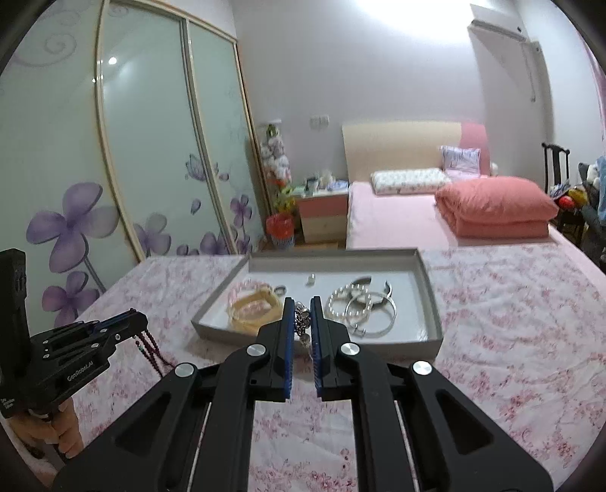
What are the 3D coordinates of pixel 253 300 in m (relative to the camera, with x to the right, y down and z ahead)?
(-0.073, 0.082, 0.340)

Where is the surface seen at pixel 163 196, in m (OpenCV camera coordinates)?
(-0.779, -0.274, 1.121)

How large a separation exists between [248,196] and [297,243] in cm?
63.5

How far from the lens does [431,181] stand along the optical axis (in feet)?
5.059

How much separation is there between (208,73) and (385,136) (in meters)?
1.608

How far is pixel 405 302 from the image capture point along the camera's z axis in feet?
1.000

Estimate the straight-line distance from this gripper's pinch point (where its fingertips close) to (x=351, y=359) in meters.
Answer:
0.066

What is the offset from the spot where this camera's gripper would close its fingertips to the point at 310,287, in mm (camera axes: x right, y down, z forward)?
(12, 32, 252)

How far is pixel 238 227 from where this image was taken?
1.875 metres

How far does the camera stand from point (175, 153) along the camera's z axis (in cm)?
120.0

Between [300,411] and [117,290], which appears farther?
[117,290]

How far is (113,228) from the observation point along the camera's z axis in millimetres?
772

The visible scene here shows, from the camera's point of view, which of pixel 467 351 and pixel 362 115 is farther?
pixel 362 115

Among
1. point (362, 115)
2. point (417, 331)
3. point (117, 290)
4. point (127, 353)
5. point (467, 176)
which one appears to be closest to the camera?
point (417, 331)

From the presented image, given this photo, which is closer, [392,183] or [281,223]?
[392,183]

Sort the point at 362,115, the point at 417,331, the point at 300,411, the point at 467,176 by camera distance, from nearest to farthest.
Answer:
the point at 300,411 < the point at 417,331 < the point at 467,176 < the point at 362,115

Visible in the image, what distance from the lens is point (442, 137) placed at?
5.532 ft

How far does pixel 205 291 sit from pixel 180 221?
1.028 meters

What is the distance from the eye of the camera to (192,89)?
1.219 meters

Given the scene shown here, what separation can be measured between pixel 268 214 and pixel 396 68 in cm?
198.7

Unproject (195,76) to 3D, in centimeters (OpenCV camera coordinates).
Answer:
(-76.0, -120.0, 120.1)

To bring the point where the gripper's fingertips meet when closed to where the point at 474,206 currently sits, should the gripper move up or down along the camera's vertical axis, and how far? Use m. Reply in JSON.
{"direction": "up", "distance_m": 0.221}

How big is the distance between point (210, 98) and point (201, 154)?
504 mm

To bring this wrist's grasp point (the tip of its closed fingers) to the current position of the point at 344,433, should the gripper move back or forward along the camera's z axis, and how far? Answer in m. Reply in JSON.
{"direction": "forward", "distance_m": 0.034}

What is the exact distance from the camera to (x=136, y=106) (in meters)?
0.832

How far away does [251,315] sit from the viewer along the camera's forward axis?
338mm

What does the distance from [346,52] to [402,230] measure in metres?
1.766
